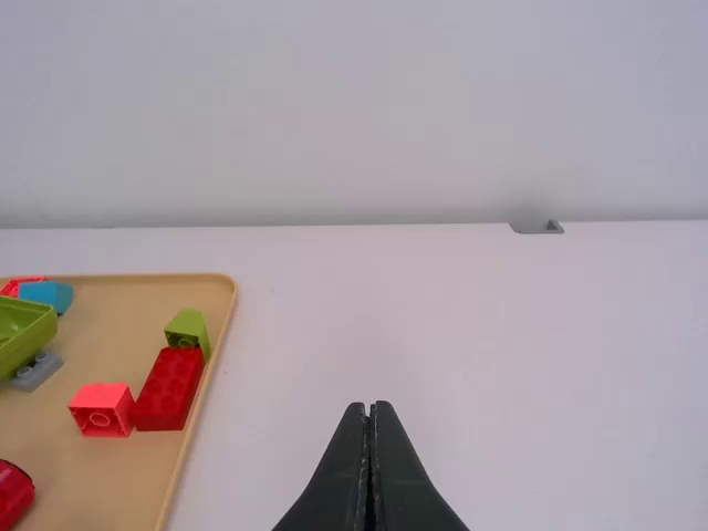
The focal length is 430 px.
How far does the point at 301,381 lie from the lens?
0.343m

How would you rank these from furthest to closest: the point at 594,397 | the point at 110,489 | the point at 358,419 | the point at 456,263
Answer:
the point at 456,263 → the point at 594,397 → the point at 110,489 → the point at 358,419

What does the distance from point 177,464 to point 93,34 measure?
456 millimetres

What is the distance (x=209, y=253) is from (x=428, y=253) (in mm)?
256

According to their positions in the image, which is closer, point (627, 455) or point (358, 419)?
point (358, 419)

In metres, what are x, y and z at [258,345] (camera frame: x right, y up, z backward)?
(-0.092, -0.066, -0.376)

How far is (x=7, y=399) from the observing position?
0.323 m

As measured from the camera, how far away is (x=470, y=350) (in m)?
0.373

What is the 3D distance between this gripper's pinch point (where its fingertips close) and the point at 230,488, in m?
0.220

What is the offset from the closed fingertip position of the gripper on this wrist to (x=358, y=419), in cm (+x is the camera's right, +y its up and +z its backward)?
(-0.1, 0.6, 1.2)

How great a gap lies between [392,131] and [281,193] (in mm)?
164

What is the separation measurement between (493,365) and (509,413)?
0.048 m

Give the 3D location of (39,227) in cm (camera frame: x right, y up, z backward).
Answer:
(-44.1, 5.8, -58.1)

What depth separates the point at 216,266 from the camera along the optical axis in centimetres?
48.1

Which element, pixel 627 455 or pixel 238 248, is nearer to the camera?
pixel 627 455

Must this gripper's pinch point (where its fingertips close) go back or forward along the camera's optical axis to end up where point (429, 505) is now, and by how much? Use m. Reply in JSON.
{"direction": "back", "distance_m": 0.039}

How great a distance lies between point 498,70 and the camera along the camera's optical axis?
1.638ft

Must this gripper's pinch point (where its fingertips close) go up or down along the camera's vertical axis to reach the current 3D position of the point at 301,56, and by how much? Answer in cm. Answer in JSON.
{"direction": "up", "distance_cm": 27.4}

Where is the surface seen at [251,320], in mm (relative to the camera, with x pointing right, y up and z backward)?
(-105, -47, -405)

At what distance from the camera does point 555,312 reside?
417 mm

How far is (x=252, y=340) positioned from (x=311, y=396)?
0.085 meters

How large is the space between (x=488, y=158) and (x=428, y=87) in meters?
0.121

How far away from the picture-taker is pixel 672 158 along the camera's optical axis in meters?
0.566

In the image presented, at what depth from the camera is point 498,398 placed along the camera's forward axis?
33.0 centimetres

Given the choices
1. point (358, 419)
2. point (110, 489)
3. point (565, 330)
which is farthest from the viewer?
point (565, 330)

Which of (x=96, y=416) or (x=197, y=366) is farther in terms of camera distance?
(x=197, y=366)

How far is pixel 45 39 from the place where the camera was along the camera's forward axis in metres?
0.462
